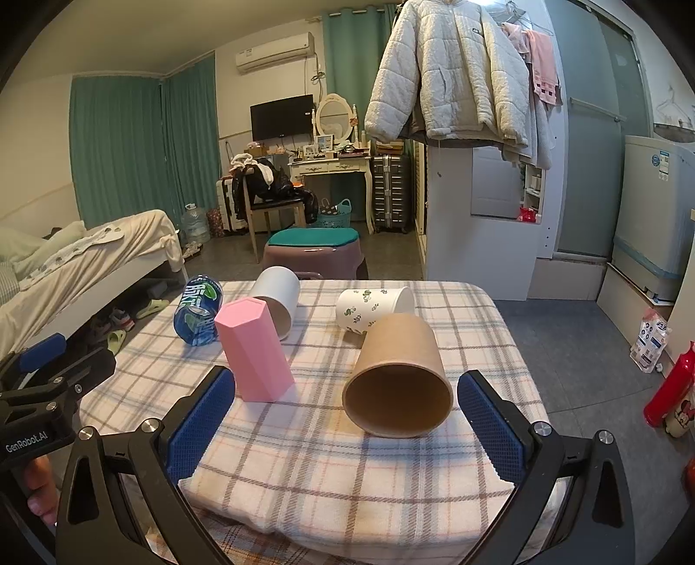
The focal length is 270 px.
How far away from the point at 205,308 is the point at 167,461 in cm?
30.4

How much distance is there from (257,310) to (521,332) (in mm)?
1227

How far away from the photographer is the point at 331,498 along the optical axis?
0.160 metres

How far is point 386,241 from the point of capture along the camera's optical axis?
2.243 metres

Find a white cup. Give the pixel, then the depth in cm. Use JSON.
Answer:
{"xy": [277, 302], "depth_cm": 31.5}

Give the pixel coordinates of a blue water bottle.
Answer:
(197,315)

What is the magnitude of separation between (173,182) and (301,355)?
3999mm

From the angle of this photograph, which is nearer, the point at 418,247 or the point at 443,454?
the point at 443,454

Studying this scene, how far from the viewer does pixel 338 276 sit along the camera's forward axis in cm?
82.1

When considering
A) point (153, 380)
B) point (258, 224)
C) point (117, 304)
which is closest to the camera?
point (153, 380)

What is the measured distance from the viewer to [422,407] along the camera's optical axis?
0.713 ft

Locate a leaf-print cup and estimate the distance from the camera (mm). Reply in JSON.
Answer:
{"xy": [374, 307], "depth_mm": 297}

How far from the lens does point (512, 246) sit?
44.91 inches

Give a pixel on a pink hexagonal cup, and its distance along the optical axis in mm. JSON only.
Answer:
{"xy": [253, 350], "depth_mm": 228}

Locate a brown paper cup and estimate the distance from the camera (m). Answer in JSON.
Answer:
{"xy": [400, 376], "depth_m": 0.264}

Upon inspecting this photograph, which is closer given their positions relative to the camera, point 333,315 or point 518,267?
point 333,315

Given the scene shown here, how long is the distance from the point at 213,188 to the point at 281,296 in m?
3.431

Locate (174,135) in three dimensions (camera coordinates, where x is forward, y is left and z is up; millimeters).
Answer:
(2696, 2426, 2195)

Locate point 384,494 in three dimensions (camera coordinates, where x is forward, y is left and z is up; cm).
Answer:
(16.1, -2.8, -15.5)

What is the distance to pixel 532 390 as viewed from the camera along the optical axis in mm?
225

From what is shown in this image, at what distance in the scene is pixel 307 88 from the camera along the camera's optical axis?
86.45 inches

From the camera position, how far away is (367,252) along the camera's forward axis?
202.8 centimetres
